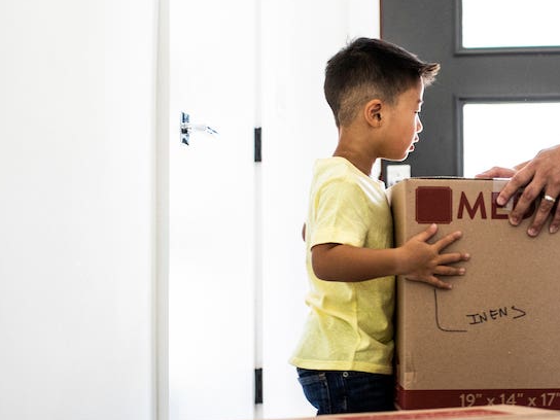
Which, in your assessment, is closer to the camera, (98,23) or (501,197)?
(501,197)

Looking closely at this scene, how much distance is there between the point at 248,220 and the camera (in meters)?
2.57

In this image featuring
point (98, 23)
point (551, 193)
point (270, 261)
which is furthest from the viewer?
point (270, 261)

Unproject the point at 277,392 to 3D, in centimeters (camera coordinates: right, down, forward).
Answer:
(-1, 52, 271)

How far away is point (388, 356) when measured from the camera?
1.48 meters

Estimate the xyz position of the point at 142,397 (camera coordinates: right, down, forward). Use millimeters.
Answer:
(-255, 354, 1838)

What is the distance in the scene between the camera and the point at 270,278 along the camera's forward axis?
2681mm

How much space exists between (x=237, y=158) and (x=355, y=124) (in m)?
0.81

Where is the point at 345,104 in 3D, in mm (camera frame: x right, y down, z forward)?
(118, -190, 1724)

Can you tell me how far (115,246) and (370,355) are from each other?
0.51 metres

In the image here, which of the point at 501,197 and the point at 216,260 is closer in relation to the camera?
the point at 501,197

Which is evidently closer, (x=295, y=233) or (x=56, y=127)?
(x=56, y=127)

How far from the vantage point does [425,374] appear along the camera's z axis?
128cm

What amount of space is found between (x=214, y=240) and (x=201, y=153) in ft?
0.72

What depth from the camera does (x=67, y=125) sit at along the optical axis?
1503 mm

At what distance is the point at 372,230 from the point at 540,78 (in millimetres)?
1523

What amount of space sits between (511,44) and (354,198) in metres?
1.55

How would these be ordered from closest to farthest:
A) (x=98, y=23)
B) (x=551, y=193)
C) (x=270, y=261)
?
(x=551, y=193), (x=98, y=23), (x=270, y=261)

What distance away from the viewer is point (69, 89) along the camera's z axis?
1513 mm

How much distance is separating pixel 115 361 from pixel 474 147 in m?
1.48

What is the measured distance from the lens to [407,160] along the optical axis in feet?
9.12

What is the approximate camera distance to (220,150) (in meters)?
2.31

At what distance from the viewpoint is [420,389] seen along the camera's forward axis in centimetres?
128
